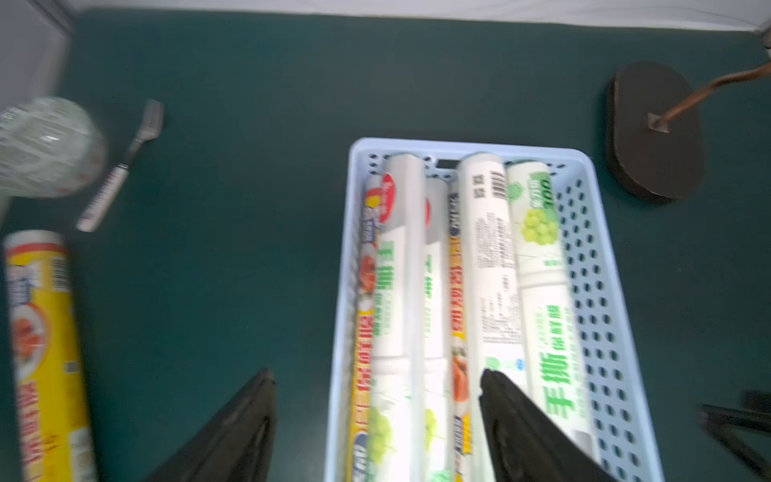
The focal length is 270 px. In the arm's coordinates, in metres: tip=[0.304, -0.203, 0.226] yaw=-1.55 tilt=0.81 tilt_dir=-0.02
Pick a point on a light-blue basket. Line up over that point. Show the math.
Light-blue basket: at (630, 460)
Spot straight below the gripper: (377, 359)
Gap right in the image ≈ 0.207 m
Gap up in the image ≈ -0.075 m
Image right, in the arm's axes = (cos(yaw), sin(yaw)) = (cos(-1.55), sin(-1.55)) = (0.021, -1.000)
Image up, in the arm's axes = (-sin(yaw), cos(yaw)) = (1.000, 0.021)
Move = gap right * image right + gap up * image up = 0.207 * (0.021, -1.000) + (-0.075) * (1.000, 0.021) = (-0.071, -0.209) m
Goal = tip + move = (0.304, -0.203) + (-0.071, -0.209) = (0.233, -0.412) m
Distance to move = sqrt((-0.071)^2 + (-0.209)^2) = 0.221 m
Lined up already (within 0.02 m)? 0.221 >= 0.02, so no
